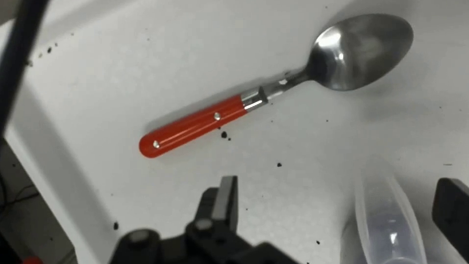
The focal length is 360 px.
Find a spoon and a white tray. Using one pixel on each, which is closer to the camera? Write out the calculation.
Spoon: pixel (361, 47), depth ≈ 21.4 cm
White tray: pixel (159, 39), depth ≈ 24.4 cm
Depths: 21.4 < 24.4
Closer to the camera: spoon
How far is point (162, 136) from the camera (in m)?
0.26
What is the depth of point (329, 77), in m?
0.23
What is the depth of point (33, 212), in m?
1.32
